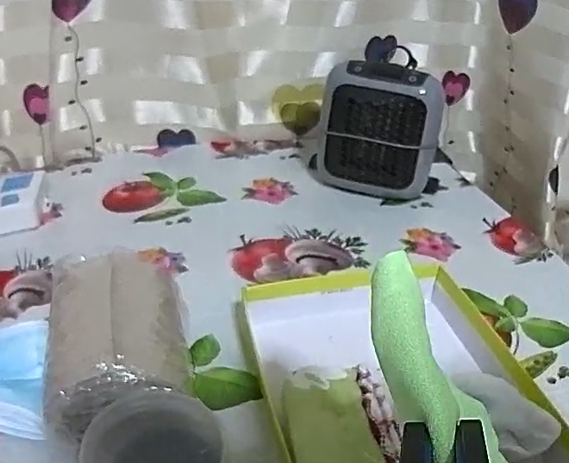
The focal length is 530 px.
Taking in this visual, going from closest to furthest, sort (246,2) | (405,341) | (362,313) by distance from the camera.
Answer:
1. (405,341)
2. (362,313)
3. (246,2)

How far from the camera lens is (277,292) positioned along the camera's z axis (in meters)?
0.361

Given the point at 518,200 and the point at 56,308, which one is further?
the point at 518,200

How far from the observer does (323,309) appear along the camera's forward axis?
0.374m

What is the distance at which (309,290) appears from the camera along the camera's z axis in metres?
0.367

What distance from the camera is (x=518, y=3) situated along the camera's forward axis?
55.5cm

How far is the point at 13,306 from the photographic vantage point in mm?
386

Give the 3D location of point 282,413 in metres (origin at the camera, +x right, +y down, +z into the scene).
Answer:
(-0.004, 0.100, 0.284)

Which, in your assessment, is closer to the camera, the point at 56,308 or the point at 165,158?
the point at 56,308

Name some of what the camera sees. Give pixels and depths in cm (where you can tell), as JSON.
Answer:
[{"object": "green cloth", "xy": [409, 351], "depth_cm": 12.2}, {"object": "clear roll", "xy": [115, 333]}, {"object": "open yellow-rimmed box", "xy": [475, 326], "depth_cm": 33.9}]

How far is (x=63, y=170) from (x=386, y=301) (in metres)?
0.538

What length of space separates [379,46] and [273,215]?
255mm

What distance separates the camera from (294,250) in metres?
0.455

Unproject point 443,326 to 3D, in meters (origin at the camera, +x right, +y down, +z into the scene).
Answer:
(0.116, 0.069, 0.372)

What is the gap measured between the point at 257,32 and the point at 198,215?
218 millimetres

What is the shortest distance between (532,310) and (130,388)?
1.029ft

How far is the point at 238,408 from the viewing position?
309 mm

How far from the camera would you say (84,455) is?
0.211 meters
